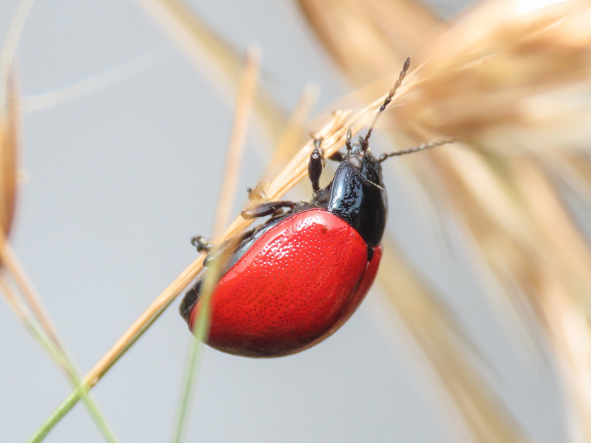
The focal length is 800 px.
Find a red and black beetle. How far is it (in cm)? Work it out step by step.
Location: (302, 260)
Endpoints: (224, 350), (408, 59)
Size in pixels = √((408 - 224)² + (350 - 59)²) = 344 px
Actual size ≈ 1.2 cm
Distance from the camera = focal length · actual size / size in pixels = 800 · 1.2 / 344 = 2.8 cm
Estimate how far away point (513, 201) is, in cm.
2.7
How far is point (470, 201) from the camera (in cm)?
2.7
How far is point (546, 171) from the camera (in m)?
0.028
